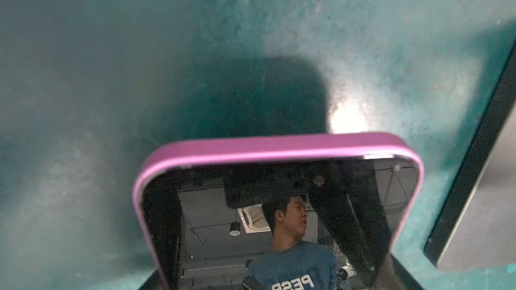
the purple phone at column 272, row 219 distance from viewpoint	6.7 cm
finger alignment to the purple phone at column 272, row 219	0.1 cm left and 3.6 cm up
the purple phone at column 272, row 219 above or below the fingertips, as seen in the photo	above
